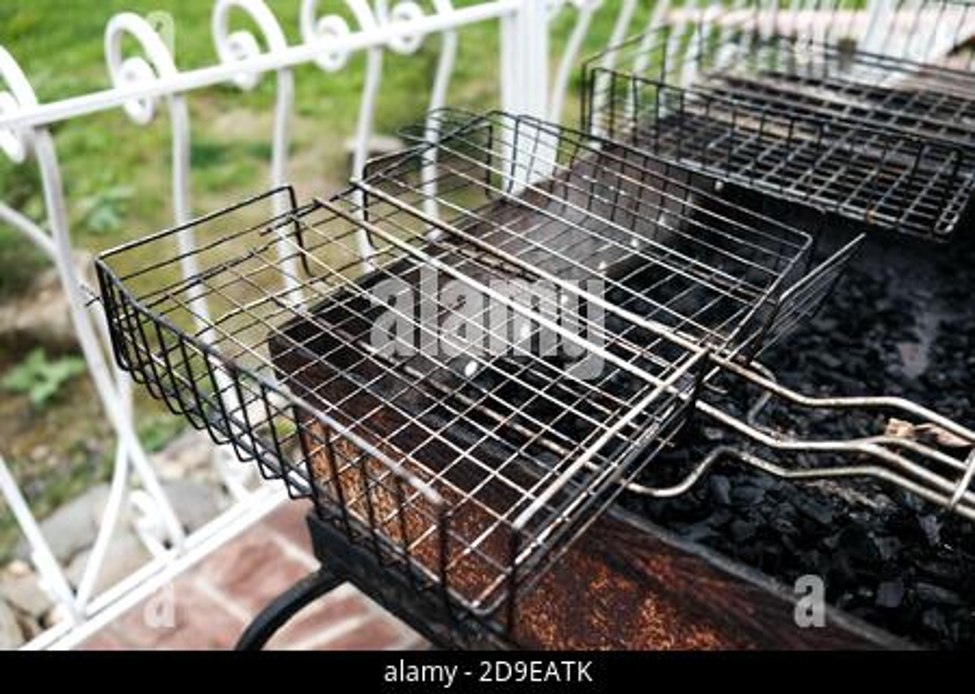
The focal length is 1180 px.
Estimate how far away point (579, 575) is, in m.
0.576
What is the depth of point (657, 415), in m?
0.595
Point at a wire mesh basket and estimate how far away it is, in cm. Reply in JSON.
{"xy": [462, 341], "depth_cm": 66.2}
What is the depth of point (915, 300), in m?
0.899
